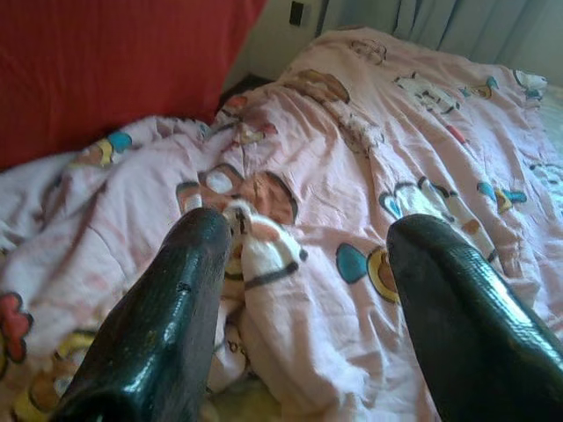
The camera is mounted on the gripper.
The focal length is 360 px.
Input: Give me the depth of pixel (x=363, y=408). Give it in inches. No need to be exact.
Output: Depth: 13 inches.
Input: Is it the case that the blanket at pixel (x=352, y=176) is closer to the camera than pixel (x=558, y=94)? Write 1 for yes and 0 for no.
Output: 1
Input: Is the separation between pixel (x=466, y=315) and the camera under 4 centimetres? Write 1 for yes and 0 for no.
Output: 0
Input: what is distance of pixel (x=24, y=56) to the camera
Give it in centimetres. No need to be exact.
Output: Roughly 31 centimetres from the viewpoint.
